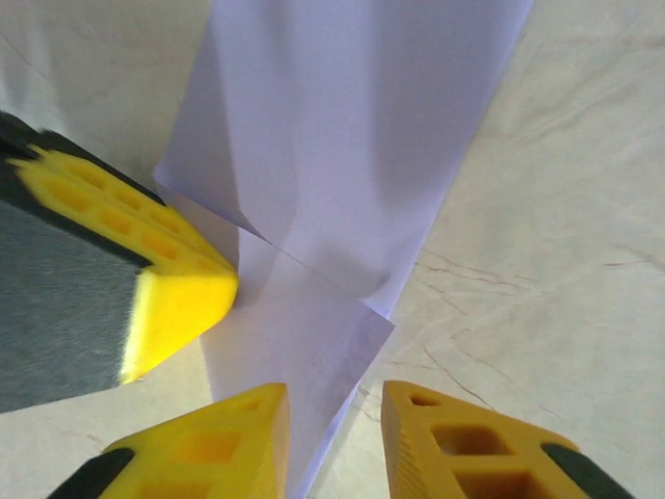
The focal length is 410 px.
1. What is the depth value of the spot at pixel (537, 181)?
Roughly 9.8 cm.
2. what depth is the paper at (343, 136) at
Roughly 11.7 cm.
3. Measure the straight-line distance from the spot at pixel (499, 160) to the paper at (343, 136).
Roughly 4.3 cm.
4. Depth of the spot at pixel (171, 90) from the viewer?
Roughly 14.1 cm.
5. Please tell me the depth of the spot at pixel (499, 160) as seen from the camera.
Roughly 10.1 cm.
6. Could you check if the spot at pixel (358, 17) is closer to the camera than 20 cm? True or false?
True.
